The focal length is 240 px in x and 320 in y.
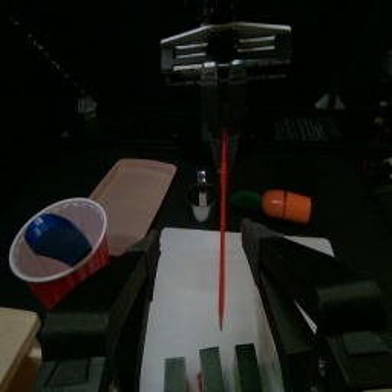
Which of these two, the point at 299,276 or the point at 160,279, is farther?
the point at 160,279

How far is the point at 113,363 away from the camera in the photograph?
0.244 ft

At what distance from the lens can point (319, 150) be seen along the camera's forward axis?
48.7cm

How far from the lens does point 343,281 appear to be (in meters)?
0.077

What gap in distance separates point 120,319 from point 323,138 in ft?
1.835

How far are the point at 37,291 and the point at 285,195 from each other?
12.94 inches

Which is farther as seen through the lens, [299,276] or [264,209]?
[264,209]

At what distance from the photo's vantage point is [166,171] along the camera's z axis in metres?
0.479

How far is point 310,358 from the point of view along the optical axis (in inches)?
3.21

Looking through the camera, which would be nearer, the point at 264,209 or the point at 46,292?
the point at 46,292

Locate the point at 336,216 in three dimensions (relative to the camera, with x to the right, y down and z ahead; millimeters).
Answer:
(214, 19, 358)

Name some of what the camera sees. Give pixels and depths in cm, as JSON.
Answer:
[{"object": "orange toy", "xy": [282, 201], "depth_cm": 35.6}]

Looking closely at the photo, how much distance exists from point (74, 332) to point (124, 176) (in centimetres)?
43.7

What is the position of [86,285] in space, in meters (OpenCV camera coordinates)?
(-0.040, 0.023, 0.085)

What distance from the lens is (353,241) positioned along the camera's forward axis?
32.3cm

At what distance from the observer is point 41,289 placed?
223mm

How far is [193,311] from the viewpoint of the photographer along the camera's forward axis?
0.919 ft

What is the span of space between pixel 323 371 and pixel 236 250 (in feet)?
0.859
